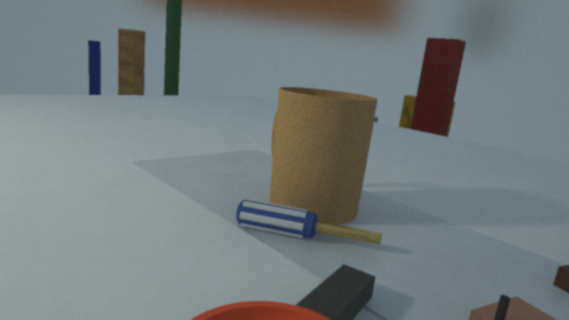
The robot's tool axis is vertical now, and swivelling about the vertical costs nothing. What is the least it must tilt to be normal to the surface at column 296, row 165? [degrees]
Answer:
89
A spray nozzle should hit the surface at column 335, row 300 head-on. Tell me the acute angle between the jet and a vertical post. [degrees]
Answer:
0
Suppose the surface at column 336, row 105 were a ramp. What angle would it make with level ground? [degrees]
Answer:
90
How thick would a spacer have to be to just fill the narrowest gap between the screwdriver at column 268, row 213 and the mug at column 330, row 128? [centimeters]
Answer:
1.9
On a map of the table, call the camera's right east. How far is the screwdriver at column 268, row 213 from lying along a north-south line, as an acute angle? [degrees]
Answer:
78
